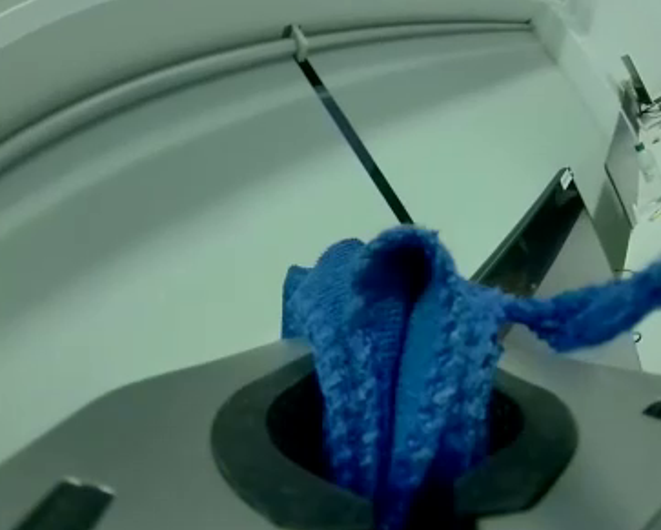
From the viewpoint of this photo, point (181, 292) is 19.7 inches away.
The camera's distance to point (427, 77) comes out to 28.1 inches.
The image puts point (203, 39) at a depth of 18.4 inches.
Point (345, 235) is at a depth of 23.3 inches.
